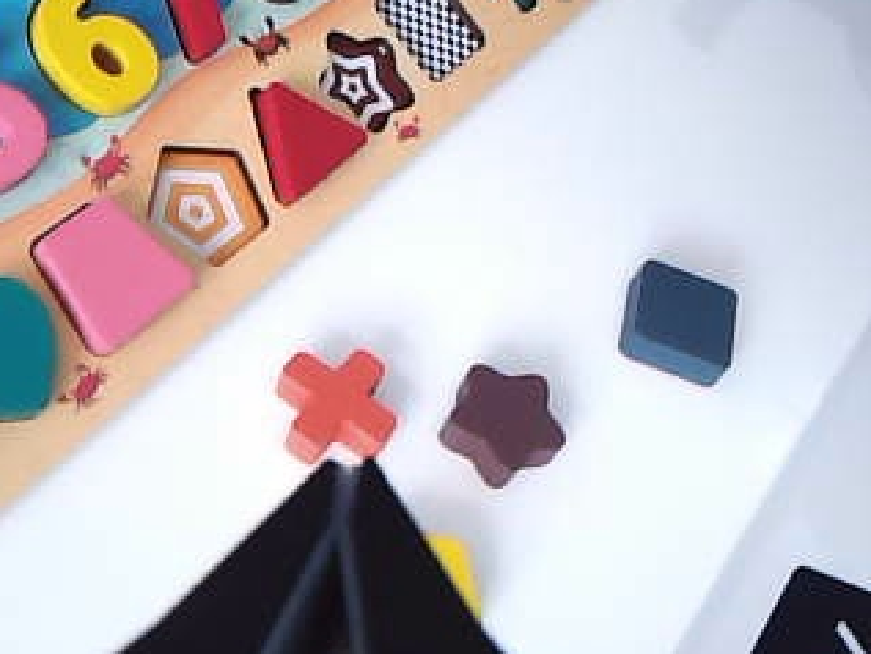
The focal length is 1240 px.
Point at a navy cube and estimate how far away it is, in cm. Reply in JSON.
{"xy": [677, 328], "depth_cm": 39.6}
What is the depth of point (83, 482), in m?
0.333
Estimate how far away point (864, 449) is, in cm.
44.5
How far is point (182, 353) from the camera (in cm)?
35.8
